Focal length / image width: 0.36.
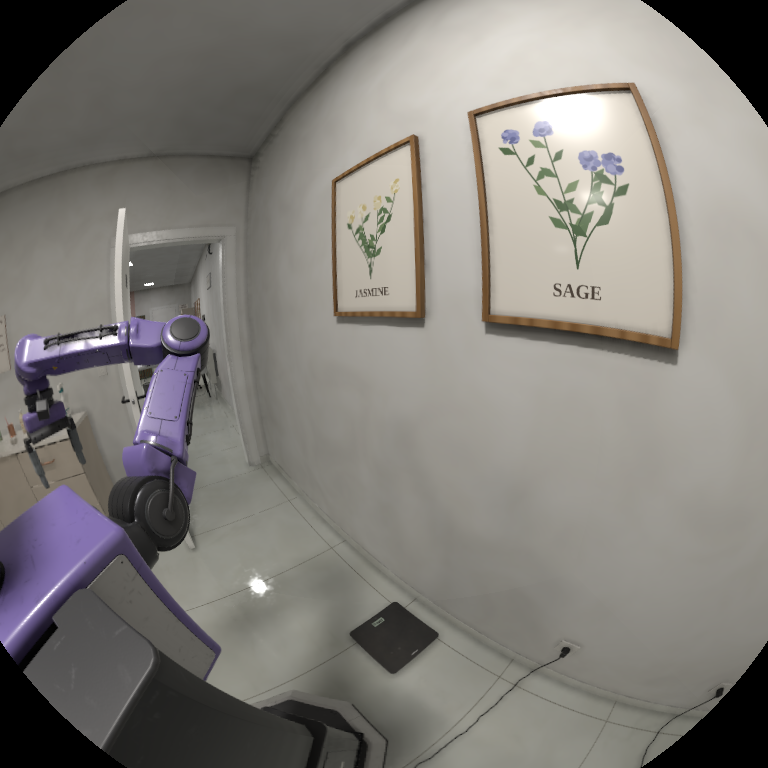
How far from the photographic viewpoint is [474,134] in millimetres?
479

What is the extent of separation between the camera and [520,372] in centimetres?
60.1

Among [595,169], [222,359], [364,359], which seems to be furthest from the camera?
[222,359]

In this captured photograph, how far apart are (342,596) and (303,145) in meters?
2.406

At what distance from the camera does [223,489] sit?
6.438 feet

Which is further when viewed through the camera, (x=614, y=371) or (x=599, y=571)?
(x=599, y=571)

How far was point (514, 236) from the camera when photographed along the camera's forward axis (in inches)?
20.37

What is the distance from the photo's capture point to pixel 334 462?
4.629 ft

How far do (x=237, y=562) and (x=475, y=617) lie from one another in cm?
134.6

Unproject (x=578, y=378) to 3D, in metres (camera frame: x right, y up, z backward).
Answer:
(0.416, 0.012, -0.496)

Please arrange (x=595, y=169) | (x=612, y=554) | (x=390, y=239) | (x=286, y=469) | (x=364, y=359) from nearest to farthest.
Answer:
(x=595, y=169) < (x=612, y=554) < (x=390, y=239) < (x=364, y=359) < (x=286, y=469)

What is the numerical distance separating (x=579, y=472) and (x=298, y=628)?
1355 millimetres

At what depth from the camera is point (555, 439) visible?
0.558 m

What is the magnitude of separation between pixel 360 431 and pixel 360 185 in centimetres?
97.6

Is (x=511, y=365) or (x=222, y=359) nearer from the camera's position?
(x=511, y=365)

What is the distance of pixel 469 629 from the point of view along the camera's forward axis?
87.2 centimetres

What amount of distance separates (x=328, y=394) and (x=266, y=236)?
3.945 feet

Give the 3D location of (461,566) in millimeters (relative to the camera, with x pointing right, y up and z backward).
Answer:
(290, -683, -861)

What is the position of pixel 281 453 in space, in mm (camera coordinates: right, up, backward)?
(-839, -569, -2127)

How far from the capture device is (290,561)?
53.12 inches

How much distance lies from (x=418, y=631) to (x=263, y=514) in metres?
1.330

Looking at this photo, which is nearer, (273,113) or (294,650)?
(294,650)

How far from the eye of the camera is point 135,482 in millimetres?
223
